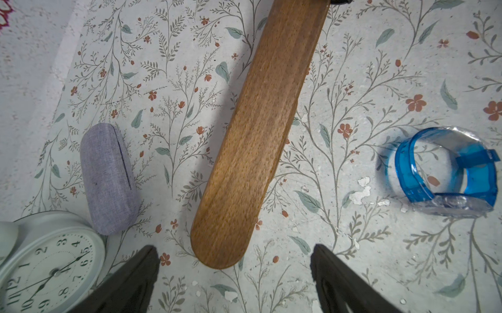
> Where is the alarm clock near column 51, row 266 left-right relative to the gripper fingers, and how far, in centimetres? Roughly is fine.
left: 20
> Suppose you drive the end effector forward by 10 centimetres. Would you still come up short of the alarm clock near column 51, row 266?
No
